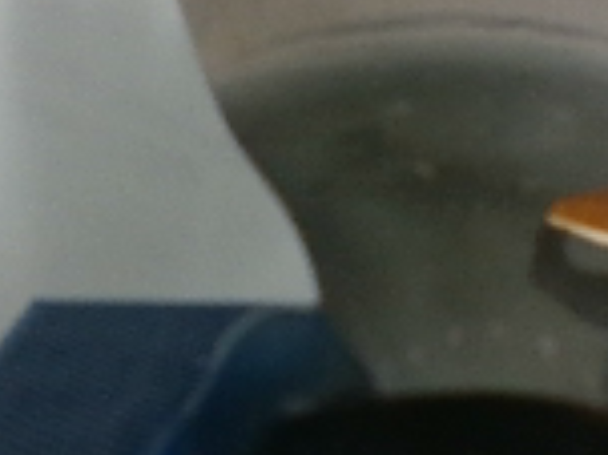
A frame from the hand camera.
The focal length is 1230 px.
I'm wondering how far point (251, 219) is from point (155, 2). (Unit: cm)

It's about 3 cm.

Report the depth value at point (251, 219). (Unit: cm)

Approximately 15 cm.

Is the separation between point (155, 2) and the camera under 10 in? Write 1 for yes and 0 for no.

1

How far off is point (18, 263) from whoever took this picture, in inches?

Roughly 6 in from the viewpoint.

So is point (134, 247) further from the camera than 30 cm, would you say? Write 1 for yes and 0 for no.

0

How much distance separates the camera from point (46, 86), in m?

0.16 m.

